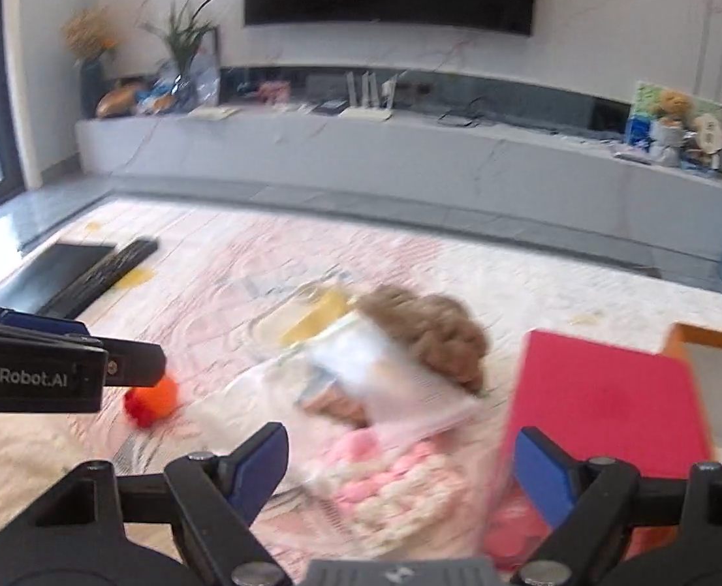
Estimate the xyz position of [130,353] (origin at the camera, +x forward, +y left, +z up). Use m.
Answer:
(0.181, 0.093, -0.023)

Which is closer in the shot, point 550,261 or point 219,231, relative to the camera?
point 550,261

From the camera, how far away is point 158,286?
1.901ft

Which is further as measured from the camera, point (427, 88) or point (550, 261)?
point (427, 88)

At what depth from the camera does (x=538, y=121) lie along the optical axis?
1.793 metres

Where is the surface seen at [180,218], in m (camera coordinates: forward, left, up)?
(0.757, 0.295, 0.123)

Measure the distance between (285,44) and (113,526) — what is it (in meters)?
2.214

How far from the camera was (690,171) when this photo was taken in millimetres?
1471

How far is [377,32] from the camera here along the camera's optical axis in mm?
1799

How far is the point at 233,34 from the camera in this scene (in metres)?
1.983

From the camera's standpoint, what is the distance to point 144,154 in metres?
2.158

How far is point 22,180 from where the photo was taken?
2.234m

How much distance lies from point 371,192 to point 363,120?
0.950 feet

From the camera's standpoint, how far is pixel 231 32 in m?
1.977

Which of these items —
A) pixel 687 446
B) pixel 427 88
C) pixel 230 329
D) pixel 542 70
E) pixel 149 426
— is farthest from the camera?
pixel 427 88

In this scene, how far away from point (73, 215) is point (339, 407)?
80.51 inches

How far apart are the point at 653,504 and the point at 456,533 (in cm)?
26.3

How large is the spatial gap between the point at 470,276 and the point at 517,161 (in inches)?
48.10

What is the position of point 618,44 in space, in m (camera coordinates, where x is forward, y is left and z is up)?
(1.495, -0.946, 0.961)

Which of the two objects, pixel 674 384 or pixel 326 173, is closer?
pixel 674 384

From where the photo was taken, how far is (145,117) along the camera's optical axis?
2061mm

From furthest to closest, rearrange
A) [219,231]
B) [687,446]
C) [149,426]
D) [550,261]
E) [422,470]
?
[219,231] → [550,261] → [149,426] → [422,470] → [687,446]

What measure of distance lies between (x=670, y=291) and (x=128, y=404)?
0.653 metres
